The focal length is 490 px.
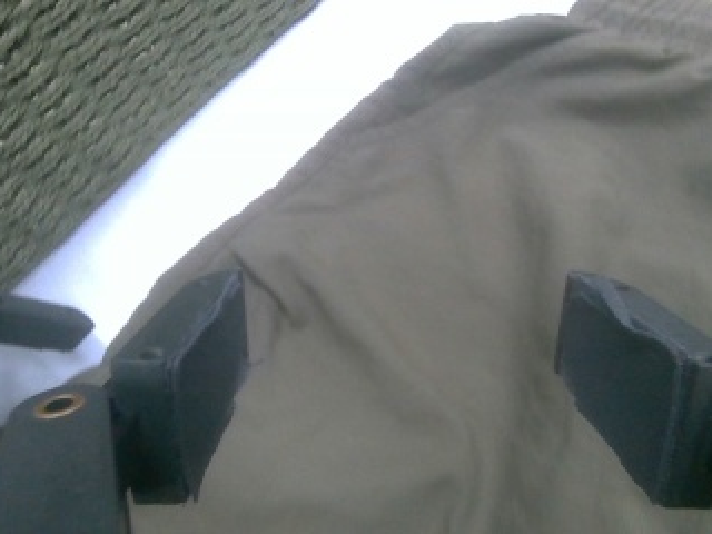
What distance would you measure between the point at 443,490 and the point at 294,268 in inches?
4.74

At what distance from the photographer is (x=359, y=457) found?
200mm

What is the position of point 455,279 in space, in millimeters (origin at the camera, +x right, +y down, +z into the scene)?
(47, 6, 228)

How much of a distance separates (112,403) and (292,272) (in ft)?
0.572

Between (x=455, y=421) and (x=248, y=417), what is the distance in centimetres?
9.0

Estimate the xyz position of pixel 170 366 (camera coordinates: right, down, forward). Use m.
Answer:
(-0.026, 0.014, 0.067)

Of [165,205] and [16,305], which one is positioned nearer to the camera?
[16,305]

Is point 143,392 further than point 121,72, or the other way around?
point 121,72

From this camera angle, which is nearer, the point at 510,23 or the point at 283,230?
the point at 283,230

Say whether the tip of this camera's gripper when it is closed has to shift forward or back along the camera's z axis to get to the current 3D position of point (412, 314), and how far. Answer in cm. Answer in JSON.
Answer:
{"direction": "forward", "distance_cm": 11.1}

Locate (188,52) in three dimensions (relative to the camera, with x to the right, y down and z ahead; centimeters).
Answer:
(-9.3, -11.9, 26.8)

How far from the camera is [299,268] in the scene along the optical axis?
241 mm

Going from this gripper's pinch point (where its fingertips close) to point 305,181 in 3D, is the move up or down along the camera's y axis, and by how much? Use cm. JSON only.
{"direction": "up", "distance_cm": 5.3}

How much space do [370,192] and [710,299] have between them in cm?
16.3

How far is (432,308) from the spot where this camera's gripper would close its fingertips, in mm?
115

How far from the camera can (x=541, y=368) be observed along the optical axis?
0.206 m

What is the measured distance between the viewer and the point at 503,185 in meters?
0.246

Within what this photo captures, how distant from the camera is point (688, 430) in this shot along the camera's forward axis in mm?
67

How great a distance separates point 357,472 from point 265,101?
0.214 m

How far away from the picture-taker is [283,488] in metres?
0.199

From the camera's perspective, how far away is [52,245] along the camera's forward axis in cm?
26.1

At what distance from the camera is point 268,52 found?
1.014 feet

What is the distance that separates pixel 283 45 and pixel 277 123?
2.54 inches

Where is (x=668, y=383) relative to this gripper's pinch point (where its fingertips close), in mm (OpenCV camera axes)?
(36, 10, -44)

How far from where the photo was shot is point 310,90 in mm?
290

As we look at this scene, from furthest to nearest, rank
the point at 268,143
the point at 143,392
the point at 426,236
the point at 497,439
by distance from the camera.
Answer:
the point at 268,143 > the point at 426,236 > the point at 497,439 > the point at 143,392

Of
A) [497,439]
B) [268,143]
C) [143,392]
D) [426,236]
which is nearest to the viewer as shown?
[143,392]
